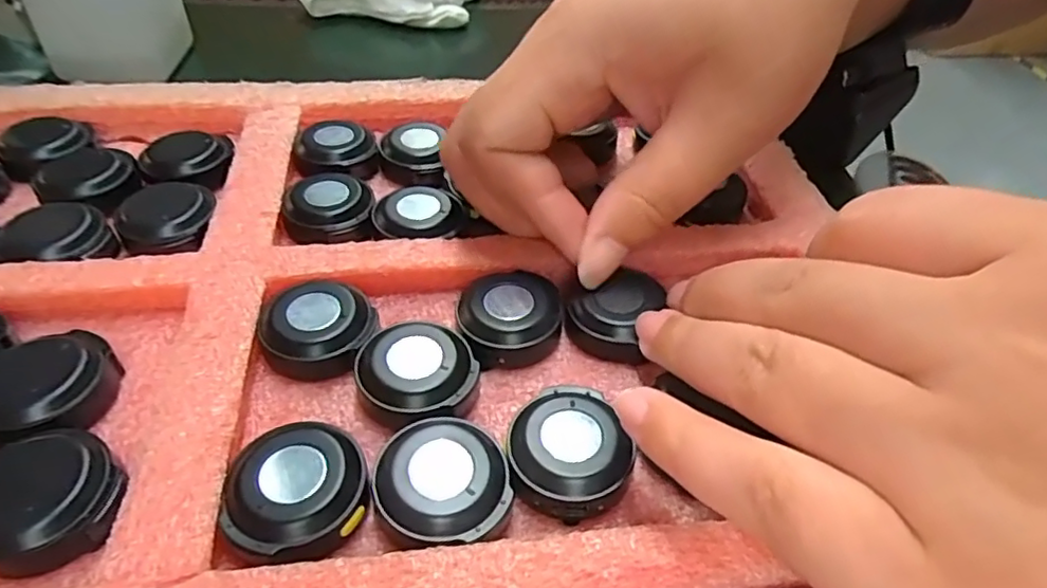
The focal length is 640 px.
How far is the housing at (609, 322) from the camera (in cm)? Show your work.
Edges: (563, 306), (665, 306)
Real span ≈ 2.9 cm
Span in the image = 665 - 563 = 102 px
Distance from the camera = focal length · real span / span in the image = 640 · 2.9 / 102 = 18.2 cm
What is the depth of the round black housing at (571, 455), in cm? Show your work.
Edges: (568, 385), (568, 524)
Real span ≈ 3.3 cm
Span in the image = 524 - 385 = 139 px
Distance from the camera = focal length · real span / span in the image = 640 · 3.3 / 139 = 15.2 cm
